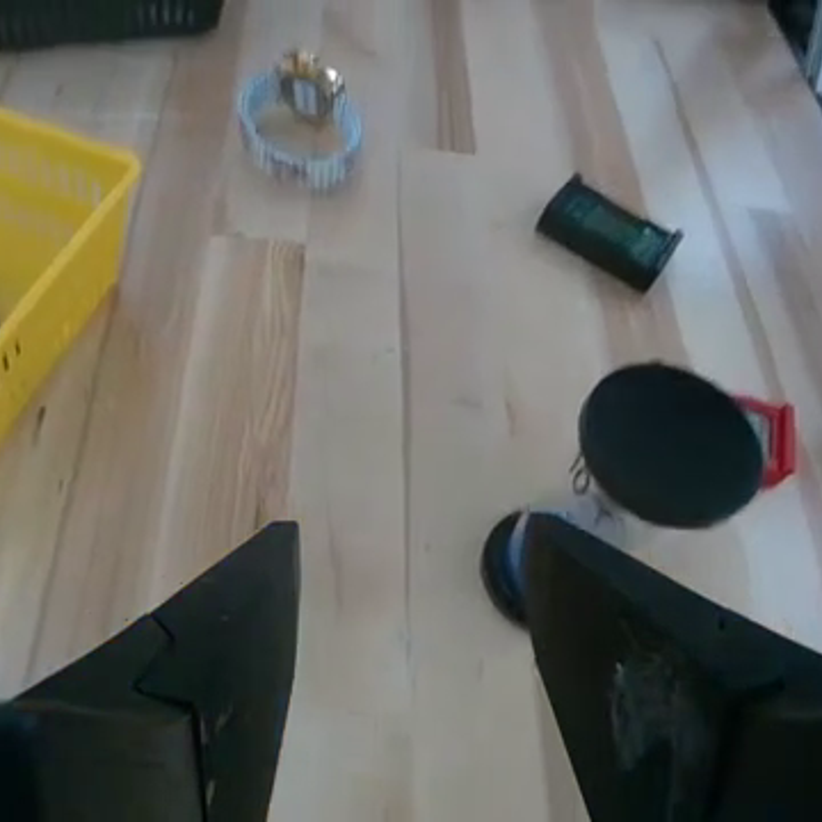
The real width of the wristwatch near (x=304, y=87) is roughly 5.7 cm.
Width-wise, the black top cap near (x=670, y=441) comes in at 4.5 cm.
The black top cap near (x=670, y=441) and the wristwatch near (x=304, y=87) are 26.4 cm apart.
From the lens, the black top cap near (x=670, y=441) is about 18.6 cm away.
